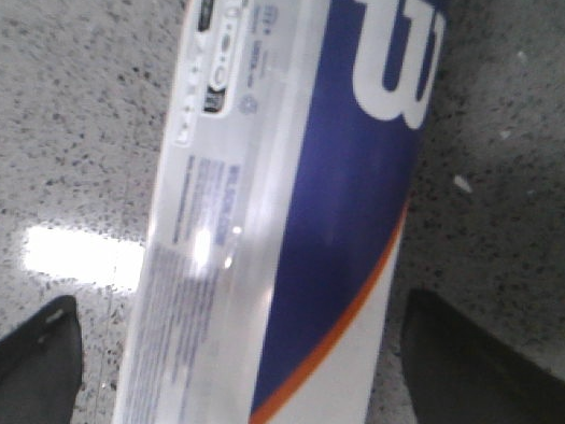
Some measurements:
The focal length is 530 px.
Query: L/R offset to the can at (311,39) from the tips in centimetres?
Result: 1.2 centimeters right
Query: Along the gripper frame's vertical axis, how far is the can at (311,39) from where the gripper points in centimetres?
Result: 6.0 centimeters up
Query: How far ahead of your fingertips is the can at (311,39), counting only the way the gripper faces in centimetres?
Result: 2.3 centimeters
